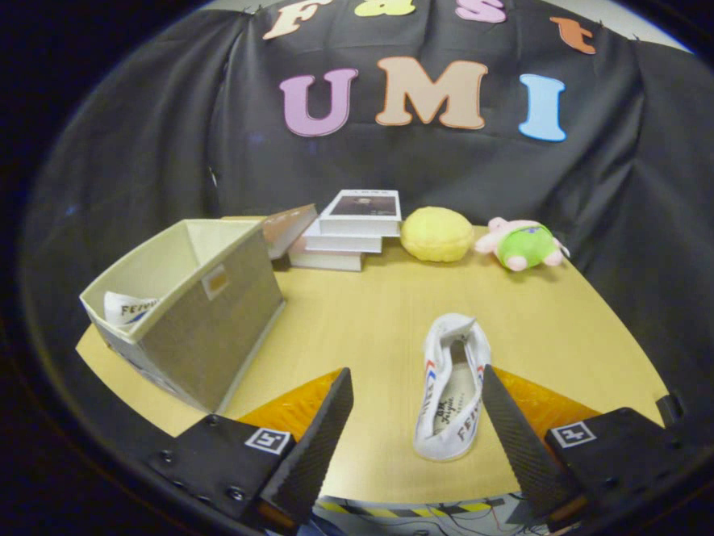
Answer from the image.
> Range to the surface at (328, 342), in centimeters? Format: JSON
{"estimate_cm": 38.0}
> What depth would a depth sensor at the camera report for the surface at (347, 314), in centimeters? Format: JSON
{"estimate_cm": 43.3}
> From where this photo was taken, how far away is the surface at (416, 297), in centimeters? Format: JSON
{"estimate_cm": 45.6}
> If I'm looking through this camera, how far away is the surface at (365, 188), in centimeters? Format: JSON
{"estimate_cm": 93.8}
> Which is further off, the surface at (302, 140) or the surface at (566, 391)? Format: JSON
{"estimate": "surface at (302, 140)"}
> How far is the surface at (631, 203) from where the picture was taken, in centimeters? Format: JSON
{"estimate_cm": 53.3}
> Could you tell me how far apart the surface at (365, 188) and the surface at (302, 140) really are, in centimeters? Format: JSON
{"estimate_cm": 33.6}
